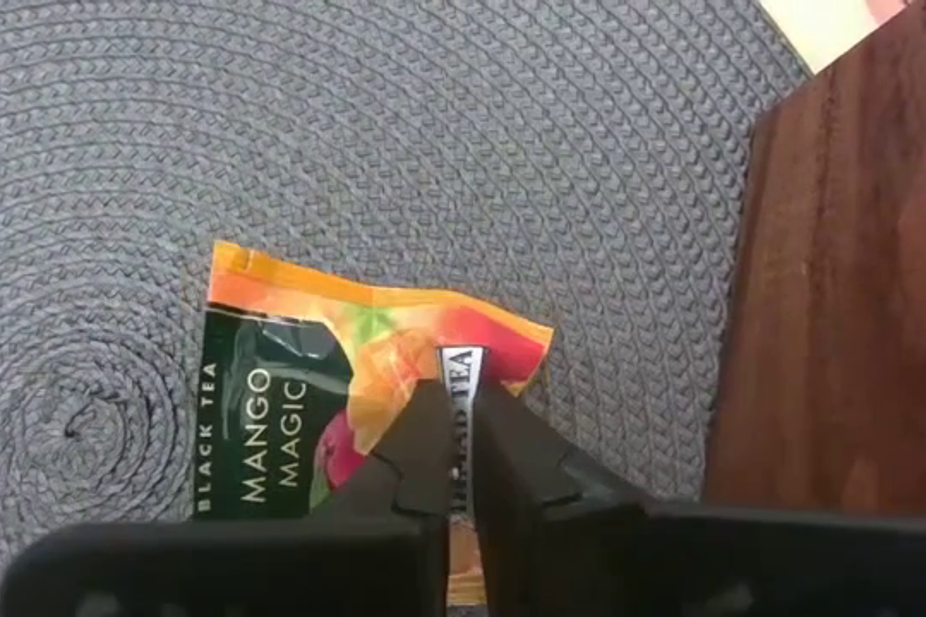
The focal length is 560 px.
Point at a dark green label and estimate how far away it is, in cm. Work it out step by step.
Position in the image: (273, 369)
Endpoints: (197, 410), (329, 424)
Apparent span = √((329 - 197)² + (424 - 410)²) = 133 px
Physical span ≈ 2.4 cm
Distance from the camera = focal length · physical span / apparent span = 560 · 2.4 / 133 = 10.1 cm
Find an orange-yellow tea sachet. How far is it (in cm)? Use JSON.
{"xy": [323, 343], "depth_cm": 10.4}
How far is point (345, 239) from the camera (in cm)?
10.8
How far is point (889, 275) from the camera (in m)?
0.082
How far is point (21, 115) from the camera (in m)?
0.109
